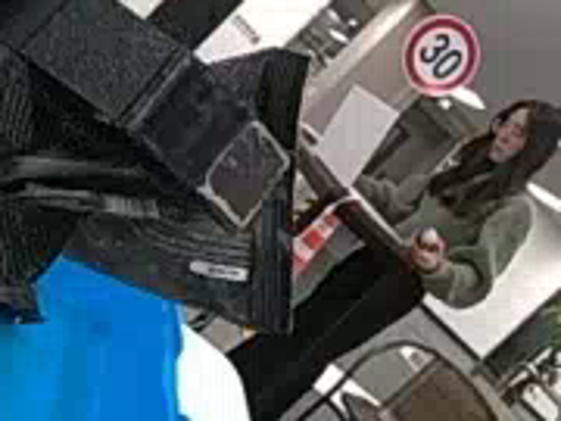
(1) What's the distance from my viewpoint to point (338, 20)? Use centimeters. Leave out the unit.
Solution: 667.8
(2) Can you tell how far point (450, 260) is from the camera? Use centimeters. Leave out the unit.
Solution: 194.7
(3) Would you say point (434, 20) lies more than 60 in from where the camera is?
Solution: Yes.
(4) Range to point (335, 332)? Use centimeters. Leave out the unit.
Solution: 185.5
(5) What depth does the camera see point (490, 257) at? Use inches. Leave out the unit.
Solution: 75.6
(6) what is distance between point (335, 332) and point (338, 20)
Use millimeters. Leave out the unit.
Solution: 5332
